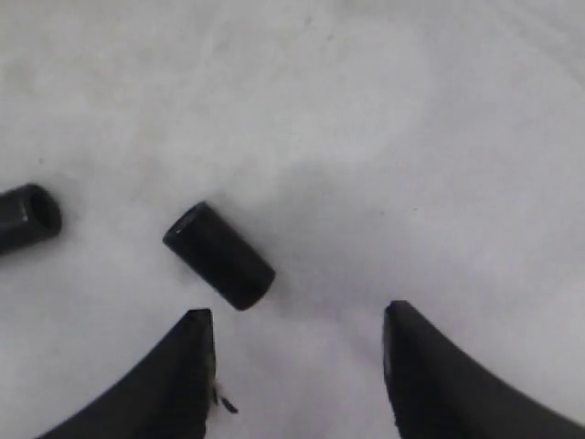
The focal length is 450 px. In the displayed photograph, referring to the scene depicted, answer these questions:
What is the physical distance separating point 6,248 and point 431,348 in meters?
0.131

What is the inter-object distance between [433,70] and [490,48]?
0.021m

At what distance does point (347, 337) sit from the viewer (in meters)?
0.179

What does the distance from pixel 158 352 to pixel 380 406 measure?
0.128 meters

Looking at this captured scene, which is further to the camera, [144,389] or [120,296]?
[120,296]

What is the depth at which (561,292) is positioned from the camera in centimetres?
18.4

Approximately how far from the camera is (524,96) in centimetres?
16.3

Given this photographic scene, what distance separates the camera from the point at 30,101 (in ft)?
0.472

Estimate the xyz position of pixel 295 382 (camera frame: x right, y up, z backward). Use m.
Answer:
(0.000, -0.073, -0.182)

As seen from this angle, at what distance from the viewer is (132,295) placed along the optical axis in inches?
6.46

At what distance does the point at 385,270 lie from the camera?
0.173 m

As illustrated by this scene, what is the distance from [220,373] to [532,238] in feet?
0.436

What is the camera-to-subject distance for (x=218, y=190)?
0.518 feet

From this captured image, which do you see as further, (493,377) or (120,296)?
(120,296)

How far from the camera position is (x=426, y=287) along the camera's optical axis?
0.177 m

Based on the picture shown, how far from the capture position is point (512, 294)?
18.2cm

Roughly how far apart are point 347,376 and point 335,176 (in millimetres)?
84

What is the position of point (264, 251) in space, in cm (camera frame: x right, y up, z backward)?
(-1.1, -1.9, -16.6)

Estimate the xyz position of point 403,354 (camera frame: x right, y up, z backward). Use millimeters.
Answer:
(24, -34, -99)

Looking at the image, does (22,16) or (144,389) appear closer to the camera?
(144,389)

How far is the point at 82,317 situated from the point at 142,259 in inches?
1.23
